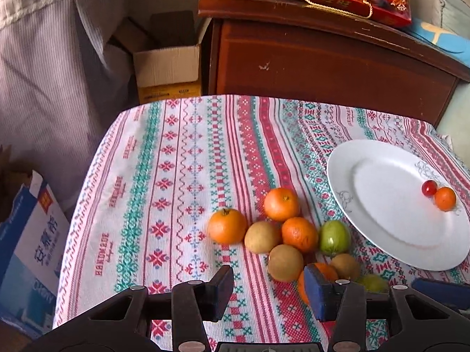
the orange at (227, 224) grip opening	3 centimetres
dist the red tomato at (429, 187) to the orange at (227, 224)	26 centimetres
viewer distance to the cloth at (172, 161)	28 centimetres
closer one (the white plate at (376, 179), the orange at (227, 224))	the orange
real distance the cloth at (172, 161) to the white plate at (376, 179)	24 centimetres
